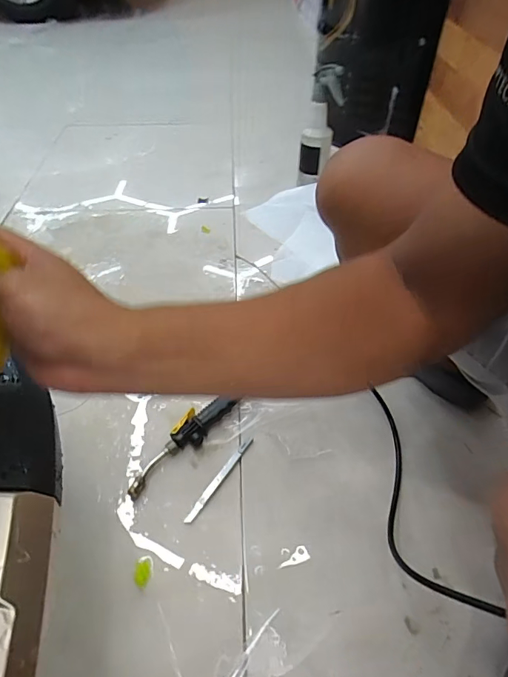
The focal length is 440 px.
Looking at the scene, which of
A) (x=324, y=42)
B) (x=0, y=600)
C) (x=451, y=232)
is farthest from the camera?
(x=324, y=42)

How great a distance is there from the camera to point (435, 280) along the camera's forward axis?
309 mm

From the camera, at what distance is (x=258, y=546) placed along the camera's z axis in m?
0.589

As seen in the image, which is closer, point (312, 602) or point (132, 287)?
point (312, 602)

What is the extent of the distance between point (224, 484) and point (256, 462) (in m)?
0.057

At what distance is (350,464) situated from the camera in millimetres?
655

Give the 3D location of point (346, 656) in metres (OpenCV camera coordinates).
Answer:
(0.104, 0.360, 0.495)

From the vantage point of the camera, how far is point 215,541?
59.1 cm

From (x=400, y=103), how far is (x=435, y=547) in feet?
3.735

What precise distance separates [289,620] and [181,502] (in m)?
0.205

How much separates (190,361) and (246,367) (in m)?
0.037

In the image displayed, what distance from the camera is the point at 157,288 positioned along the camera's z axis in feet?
3.114

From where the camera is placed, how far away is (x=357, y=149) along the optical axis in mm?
455

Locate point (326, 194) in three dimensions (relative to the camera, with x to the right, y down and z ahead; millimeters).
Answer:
(79, -158, 479)

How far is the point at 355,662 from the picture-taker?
19.37 inches

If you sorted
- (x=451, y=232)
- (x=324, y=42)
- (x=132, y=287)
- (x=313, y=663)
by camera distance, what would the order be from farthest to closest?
(x=324, y=42) → (x=132, y=287) → (x=313, y=663) → (x=451, y=232)

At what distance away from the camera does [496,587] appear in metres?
0.536

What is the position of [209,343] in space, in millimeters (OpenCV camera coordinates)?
(-29, 3, 280)

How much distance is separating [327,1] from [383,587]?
1.240 meters

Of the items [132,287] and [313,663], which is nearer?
[313,663]

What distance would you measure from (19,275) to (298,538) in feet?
1.643

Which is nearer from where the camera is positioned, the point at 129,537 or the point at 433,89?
the point at 129,537

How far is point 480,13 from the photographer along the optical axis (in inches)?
31.66
